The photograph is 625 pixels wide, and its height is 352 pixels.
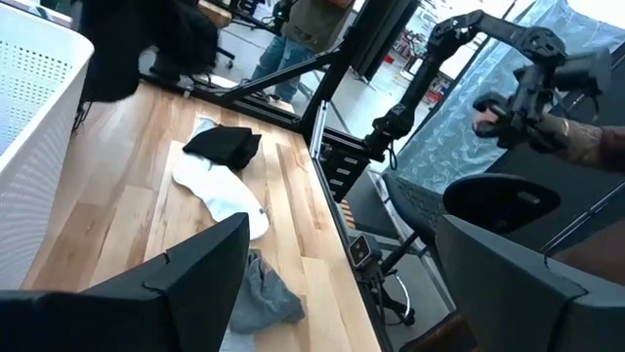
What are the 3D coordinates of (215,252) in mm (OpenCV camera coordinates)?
(-24, 18, 78)

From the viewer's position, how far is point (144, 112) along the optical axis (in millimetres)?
605

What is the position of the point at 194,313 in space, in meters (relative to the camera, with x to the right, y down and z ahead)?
(-0.026, 0.030, 0.069)

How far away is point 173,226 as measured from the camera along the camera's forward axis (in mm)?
434

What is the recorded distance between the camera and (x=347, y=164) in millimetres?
984

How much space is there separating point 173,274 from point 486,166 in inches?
100.21

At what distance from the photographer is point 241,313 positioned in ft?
1.142

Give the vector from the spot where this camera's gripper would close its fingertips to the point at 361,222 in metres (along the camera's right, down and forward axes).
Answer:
(0.382, 0.342, 2.510)

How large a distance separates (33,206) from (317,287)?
1.168ft

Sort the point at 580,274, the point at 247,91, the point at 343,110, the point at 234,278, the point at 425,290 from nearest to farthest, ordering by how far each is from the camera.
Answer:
the point at 580,274
the point at 234,278
the point at 247,91
the point at 425,290
the point at 343,110

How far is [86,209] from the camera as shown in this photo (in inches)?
15.33

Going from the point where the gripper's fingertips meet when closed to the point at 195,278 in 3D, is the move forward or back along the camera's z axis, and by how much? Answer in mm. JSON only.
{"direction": "back", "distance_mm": 41}

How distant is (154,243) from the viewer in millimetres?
400

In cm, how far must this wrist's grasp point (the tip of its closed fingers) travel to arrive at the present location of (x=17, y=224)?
21.8

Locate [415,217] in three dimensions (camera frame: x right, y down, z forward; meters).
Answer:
(0.413, 0.158, 1.289)

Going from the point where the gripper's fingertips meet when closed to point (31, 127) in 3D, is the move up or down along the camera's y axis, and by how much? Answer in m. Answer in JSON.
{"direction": "up", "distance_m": 0.044}

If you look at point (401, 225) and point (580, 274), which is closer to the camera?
point (580, 274)

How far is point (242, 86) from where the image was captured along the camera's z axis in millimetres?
779

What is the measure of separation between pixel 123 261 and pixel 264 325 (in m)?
0.178

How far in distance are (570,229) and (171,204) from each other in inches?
80.95

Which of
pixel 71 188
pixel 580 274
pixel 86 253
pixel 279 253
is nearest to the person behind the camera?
pixel 580 274

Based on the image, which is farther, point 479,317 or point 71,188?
point 71,188

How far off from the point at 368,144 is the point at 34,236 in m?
0.852

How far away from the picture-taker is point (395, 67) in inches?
197.17

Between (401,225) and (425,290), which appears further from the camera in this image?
(401,225)

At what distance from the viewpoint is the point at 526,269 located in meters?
0.068

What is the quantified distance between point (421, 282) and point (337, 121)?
90.67 inches
